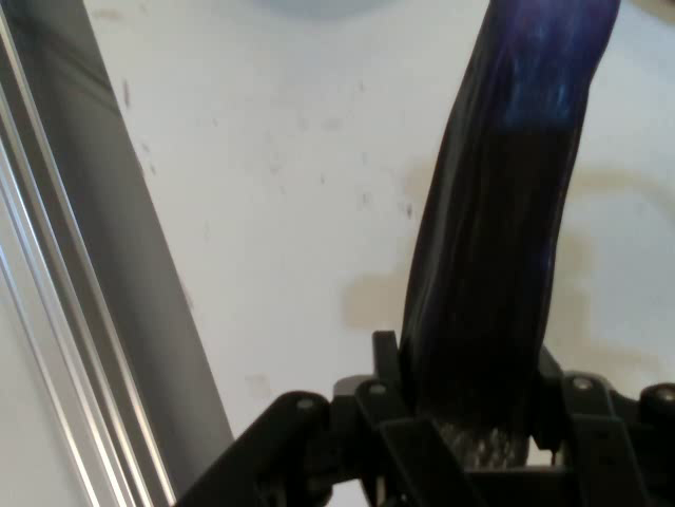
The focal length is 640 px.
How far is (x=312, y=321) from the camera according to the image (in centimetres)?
43.8

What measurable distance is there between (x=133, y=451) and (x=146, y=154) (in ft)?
0.850

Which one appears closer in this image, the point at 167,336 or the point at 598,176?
the point at 598,176

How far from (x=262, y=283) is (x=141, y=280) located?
247 mm

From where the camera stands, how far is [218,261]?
0.453 metres

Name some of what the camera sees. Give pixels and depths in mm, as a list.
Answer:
- eggplant [504,223]: 150 mm

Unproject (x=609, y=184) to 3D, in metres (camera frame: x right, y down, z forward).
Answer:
(0.149, -0.038, 0.355)

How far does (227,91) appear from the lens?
1.384 ft

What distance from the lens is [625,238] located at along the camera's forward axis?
1.175ft

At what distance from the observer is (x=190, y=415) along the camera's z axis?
56.5 cm

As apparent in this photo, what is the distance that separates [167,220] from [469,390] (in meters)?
0.348

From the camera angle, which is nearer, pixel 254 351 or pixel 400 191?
pixel 400 191

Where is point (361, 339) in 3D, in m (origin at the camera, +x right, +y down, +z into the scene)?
(0.015, 0.058, 0.428)

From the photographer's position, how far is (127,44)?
0.439 metres

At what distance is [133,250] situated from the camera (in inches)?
26.31

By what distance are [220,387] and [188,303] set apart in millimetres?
67

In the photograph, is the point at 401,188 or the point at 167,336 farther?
the point at 167,336

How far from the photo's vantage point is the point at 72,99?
713 mm
